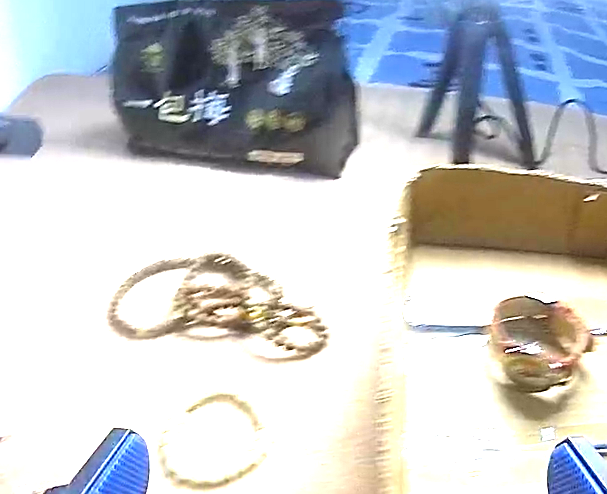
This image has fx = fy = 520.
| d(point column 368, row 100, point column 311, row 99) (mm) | 182 |
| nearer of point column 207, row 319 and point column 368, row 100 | point column 207, row 319 |
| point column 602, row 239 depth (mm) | 327 |
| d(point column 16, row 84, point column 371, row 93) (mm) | 509 |
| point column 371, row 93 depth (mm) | 586 |
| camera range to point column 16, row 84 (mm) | 648 |
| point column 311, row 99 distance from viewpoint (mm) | 411 |
